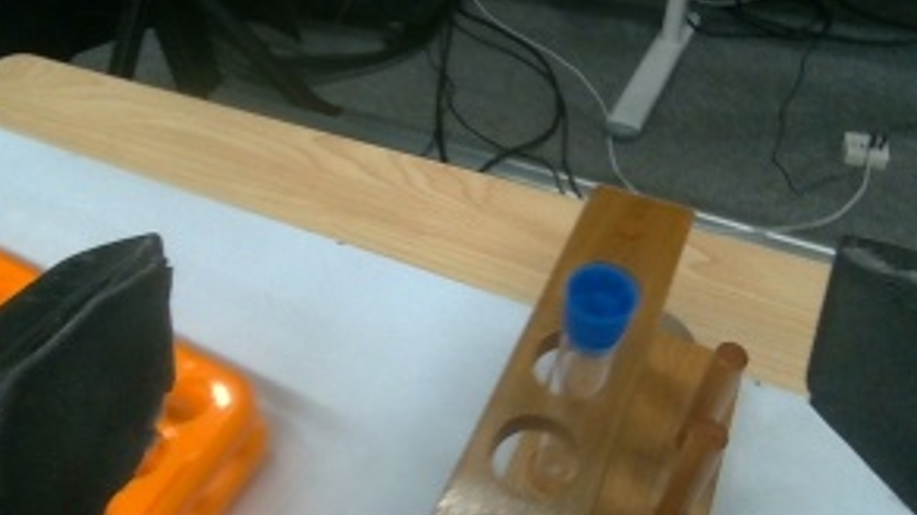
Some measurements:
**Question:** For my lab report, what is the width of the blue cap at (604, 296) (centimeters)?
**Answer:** 1.6 centimeters

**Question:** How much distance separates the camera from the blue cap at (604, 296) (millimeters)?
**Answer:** 157 millimeters

